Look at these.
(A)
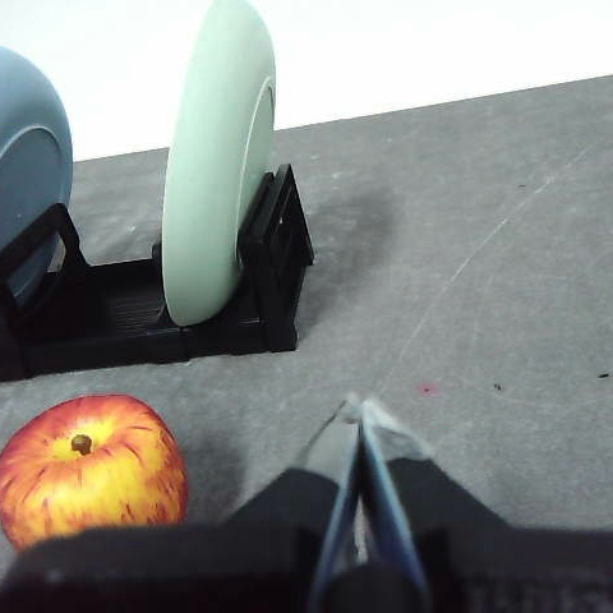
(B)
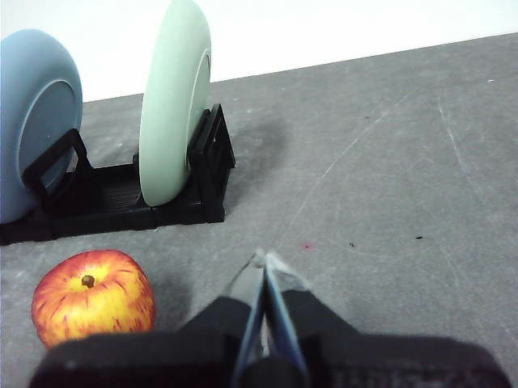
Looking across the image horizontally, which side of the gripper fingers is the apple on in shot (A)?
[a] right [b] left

b

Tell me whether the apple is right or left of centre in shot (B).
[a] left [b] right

a

